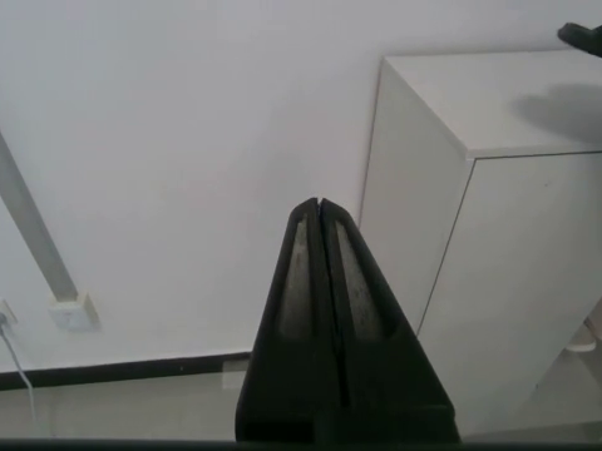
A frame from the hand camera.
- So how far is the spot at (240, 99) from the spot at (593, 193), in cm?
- About 39.2 cm.
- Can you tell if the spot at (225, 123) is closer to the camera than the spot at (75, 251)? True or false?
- True.
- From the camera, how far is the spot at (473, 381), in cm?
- About 56.5 cm.
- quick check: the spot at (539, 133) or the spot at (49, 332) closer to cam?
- The spot at (539, 133).
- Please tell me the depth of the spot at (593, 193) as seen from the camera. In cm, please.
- About 35.6 cm.
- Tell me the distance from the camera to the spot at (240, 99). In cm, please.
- About 52.5 cm.
